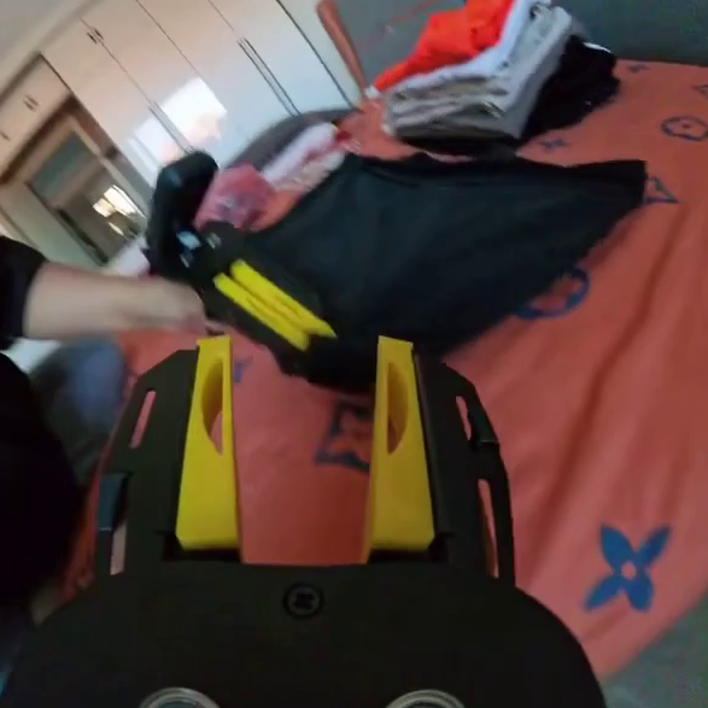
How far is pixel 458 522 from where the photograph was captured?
68mm

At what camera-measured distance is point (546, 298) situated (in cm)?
36.2

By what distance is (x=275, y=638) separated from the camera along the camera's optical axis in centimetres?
4.0

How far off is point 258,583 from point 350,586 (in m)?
0.01

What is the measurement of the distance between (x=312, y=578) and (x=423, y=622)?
2.0 cm

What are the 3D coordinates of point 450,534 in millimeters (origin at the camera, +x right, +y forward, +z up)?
(22, 66, -38)

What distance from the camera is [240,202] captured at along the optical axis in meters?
1.28

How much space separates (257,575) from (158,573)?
0.02m

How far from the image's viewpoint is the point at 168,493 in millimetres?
63

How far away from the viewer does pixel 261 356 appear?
1.776 ft

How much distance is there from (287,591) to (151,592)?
2.3cm

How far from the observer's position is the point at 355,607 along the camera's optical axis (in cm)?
4.6

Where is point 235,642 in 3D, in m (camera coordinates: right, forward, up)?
(-0.016, 0.038, -0.044)

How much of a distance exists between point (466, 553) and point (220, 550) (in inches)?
1.95

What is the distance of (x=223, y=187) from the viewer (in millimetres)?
1254

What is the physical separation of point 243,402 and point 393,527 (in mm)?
461

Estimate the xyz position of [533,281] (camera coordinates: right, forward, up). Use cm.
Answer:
(21.5, 37.1, 8.2)

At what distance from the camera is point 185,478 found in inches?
2.63
